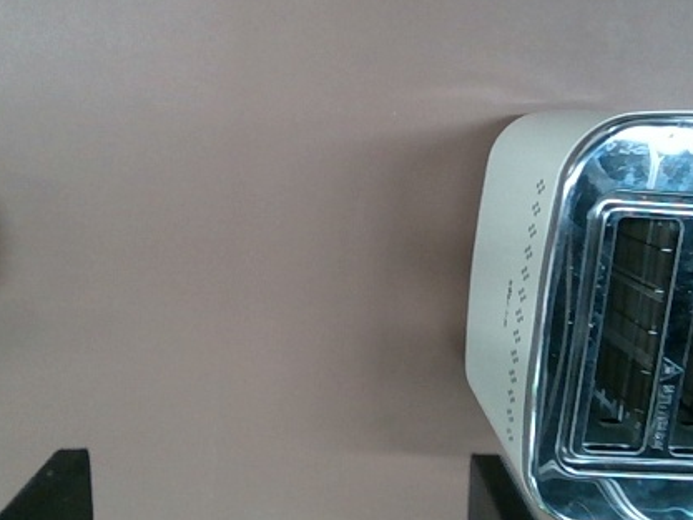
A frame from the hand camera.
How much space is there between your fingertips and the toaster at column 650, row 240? roughly 0.282 m
